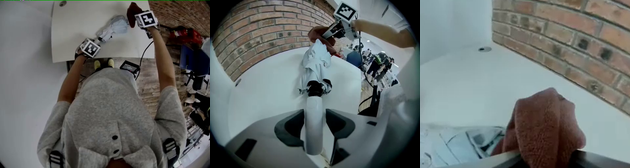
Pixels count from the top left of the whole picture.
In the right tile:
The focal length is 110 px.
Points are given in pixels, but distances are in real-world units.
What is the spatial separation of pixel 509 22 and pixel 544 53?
241 mm

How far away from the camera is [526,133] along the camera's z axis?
0.074 metres

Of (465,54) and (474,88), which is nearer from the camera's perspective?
(474,88)

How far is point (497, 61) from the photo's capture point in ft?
1.643

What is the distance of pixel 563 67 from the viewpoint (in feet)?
1.387

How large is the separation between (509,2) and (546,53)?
297 millimetres

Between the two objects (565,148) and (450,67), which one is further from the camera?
(450,67)

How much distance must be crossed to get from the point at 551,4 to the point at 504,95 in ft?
1.138

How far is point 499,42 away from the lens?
636 mm

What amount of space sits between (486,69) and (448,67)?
166 mm

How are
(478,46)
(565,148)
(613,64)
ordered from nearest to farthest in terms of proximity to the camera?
(565,148) → (613,64) → (478,46)

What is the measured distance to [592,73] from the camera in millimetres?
347

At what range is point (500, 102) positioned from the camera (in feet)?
1.042

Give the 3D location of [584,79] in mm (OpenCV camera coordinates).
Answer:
(216, -18, 378)

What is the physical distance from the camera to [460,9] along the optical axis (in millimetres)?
490

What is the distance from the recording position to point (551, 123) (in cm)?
7.6

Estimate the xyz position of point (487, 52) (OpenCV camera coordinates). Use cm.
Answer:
(-18.7, -16.0, 56.6)

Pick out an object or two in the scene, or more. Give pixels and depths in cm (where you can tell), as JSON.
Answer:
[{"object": "cloth", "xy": [543, 138], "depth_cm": 7.1}, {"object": "umbrella", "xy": [447, 141]}]
